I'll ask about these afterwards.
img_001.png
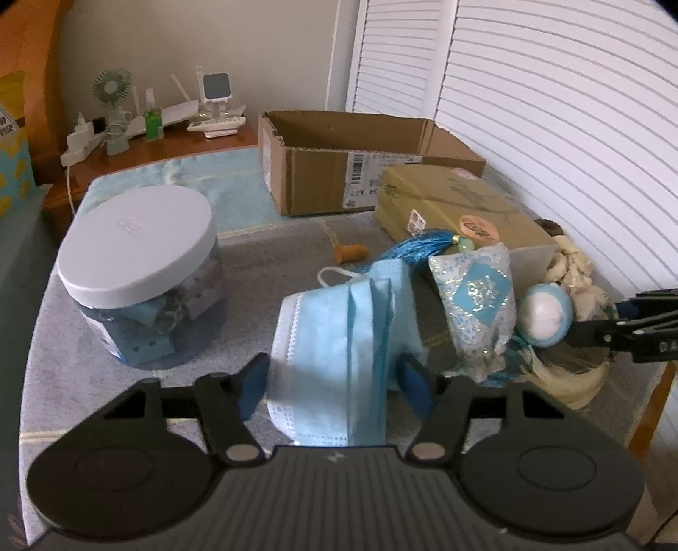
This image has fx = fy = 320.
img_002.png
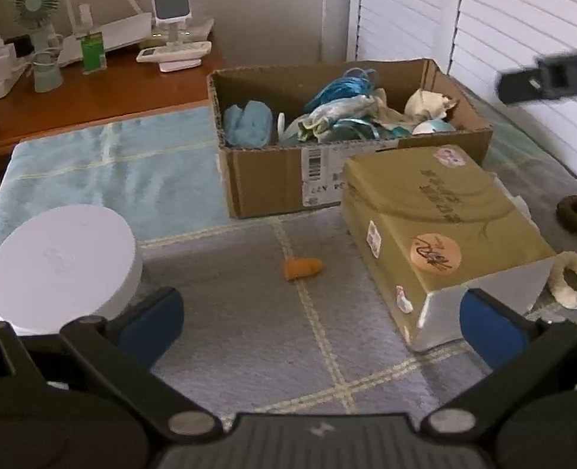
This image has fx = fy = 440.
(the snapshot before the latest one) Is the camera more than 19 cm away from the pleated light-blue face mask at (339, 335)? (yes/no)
No
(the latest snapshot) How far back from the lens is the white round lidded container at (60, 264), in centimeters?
22.5
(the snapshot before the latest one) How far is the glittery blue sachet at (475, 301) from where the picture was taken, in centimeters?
15.8
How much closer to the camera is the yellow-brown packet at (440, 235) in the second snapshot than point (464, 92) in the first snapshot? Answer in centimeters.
19.7
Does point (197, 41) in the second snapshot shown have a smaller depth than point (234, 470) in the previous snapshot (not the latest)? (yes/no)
No
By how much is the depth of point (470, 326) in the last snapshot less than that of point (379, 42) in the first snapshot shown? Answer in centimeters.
53.8
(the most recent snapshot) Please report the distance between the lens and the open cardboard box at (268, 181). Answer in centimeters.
32.8
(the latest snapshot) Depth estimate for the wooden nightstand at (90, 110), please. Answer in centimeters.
62.0
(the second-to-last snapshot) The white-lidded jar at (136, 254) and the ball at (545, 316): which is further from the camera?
ball
